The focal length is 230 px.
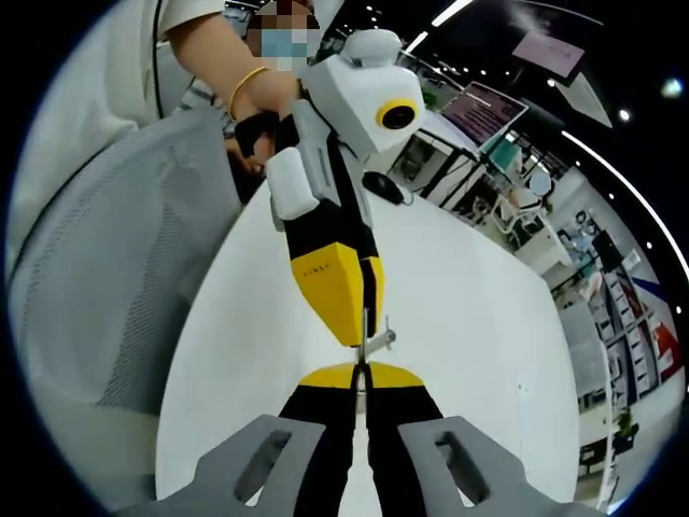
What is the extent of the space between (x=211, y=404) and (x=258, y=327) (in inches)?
3.89

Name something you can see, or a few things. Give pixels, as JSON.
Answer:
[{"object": "cotter pin", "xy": [366, 347]}]

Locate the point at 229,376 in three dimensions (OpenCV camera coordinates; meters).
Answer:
(-0.121, 0.109, 0.176)

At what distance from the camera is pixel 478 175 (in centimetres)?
180.2

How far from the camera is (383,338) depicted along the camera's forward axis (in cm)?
21.4

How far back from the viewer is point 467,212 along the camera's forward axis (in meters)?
2.377

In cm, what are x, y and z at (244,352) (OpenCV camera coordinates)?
(-11.1, 9.0, 19.7)

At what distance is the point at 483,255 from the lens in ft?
1.867

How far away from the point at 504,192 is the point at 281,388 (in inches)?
99.97

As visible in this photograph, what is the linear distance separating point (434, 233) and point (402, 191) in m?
0.137

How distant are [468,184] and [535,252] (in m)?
1.825

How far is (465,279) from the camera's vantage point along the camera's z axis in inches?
17.76

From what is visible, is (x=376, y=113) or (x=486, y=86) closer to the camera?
(x=376, y=113)

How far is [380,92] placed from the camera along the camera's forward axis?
0.101 meters

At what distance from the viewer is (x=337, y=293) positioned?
0.100 m

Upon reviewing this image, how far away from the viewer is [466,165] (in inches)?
68.36

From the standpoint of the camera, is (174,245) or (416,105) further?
(174,245)

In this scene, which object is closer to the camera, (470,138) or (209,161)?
(209,161)
